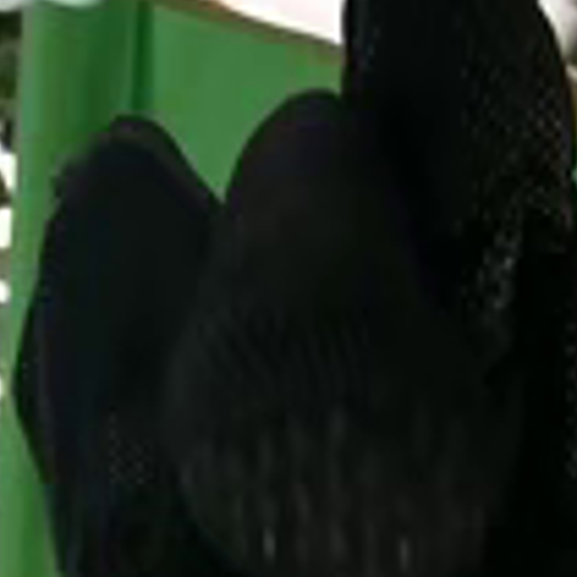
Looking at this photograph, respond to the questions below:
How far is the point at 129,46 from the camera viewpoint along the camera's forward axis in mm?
1446

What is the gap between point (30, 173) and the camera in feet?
4.546

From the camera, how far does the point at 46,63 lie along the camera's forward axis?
1373 millimetres

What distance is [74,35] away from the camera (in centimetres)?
138.7

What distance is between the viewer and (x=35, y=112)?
1377 millimetres

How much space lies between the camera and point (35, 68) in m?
1.363

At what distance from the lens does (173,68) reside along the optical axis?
1.413 m

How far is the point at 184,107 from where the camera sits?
1.406 meters
